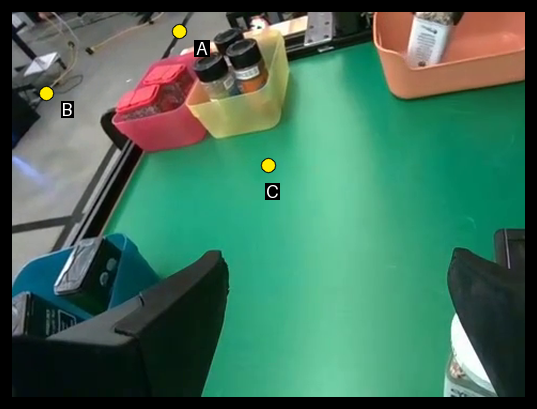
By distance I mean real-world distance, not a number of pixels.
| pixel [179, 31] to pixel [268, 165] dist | 359 centimeters |
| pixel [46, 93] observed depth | 357 centimeters |
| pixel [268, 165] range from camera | 46 centimeters |
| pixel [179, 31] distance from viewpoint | 352 centimeters |
